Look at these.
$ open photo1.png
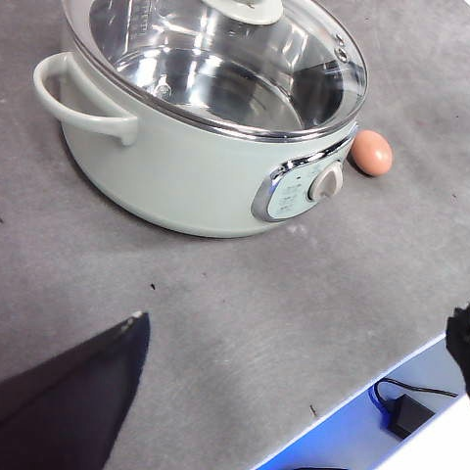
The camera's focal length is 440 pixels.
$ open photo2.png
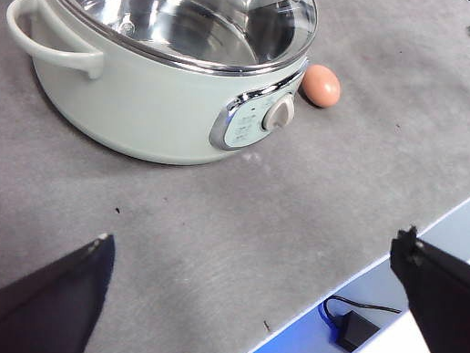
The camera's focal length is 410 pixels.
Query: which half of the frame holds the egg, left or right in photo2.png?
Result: right
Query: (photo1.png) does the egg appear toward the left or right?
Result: right
